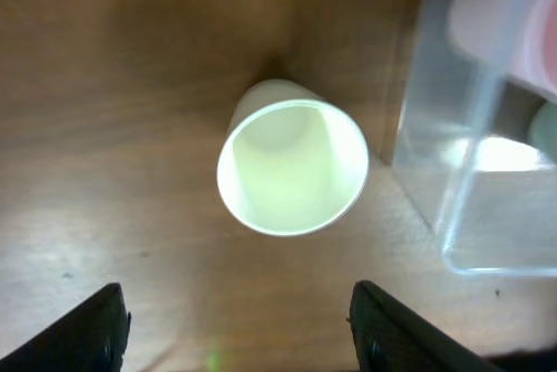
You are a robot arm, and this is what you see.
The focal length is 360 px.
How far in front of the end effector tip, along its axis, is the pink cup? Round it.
About 3 in along the axis.

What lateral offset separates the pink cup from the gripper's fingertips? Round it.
About 5 in to the right, I think.

